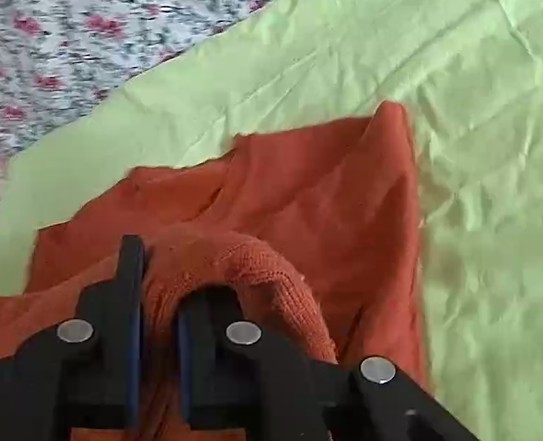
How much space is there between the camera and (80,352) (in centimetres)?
7.4

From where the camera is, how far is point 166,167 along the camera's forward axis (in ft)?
1.530

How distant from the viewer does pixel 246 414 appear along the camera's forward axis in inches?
3.01

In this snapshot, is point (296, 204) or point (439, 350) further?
point (296, 204)

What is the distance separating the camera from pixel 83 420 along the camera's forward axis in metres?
0.071

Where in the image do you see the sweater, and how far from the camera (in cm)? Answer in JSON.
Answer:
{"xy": [301, 192], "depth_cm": 33.6}

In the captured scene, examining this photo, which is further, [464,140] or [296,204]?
[296,204]

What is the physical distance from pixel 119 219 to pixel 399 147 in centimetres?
31.1

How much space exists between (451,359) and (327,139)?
20.6 centimetres

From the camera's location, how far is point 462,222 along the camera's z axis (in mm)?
238

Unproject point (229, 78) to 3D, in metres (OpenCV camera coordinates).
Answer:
(-0.044, -0.157, 0.469)

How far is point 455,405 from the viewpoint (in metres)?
0.181

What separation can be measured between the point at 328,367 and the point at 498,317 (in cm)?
15.1

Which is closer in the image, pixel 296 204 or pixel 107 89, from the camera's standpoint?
pixel 296 204

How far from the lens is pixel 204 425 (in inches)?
3.04

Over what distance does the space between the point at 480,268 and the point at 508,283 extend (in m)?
0.020

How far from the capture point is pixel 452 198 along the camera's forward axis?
0.251 metres

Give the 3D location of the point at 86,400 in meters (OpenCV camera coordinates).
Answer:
(-0.030, 0.034, 0.069)
